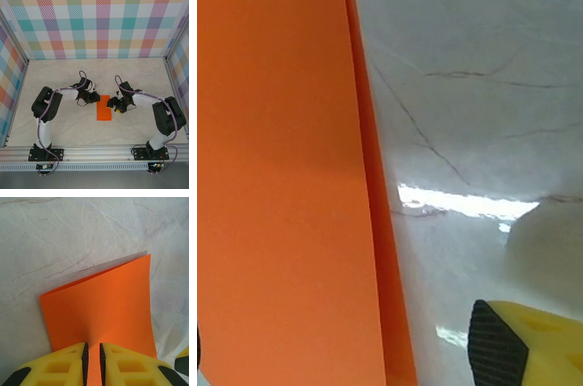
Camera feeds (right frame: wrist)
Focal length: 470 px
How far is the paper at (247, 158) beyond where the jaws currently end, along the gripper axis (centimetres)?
4.7 centimetres

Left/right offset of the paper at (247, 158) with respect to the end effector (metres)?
0.023 metres left

